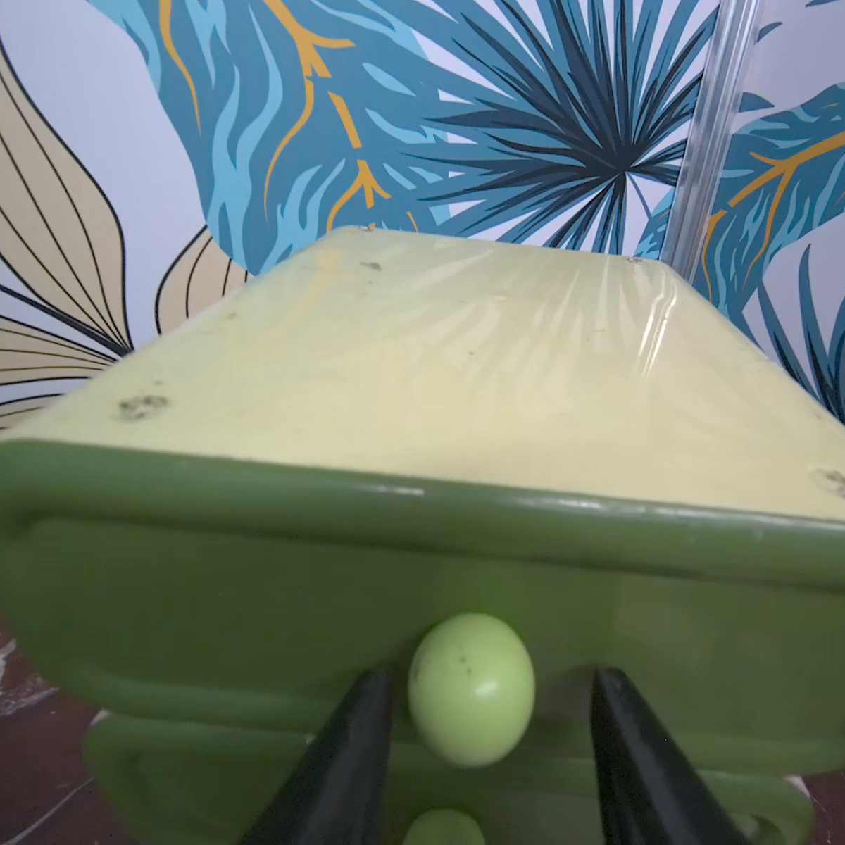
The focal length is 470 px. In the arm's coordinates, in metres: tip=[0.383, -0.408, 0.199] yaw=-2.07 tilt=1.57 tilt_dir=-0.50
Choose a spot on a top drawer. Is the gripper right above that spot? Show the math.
Top drawer: pixel (472, 578)
Where the gripper would land: (488, 688)
Error right in the image ≈ -0.006 m
Error up in the image ≈ 0.002 m
Image right, in the arm's axes = (cos(yaw), sin(yaw)) = (cos(-2.07), sin(-2.07)) = (-0.479, -0.878)
Image up, in the arm's axes = (-sin(yaw), cos(yaw)) = (0.878, -0.479)
Move = error right * image right + error up * image up = -0.006 * (-0.479, -0.878) + 0.002 * (0.878, -0.479) = (0.005, 0.004) m
New position = tip + move = (0.383, -0.408) + (0.005, 0.004) = (0.388, -0.404) m
Distance to move = sqrt(0.005^2 + 0.004^2) = 0.006 m
Lined up (within 0.02 m)? 0.006 < 0.02, so yes
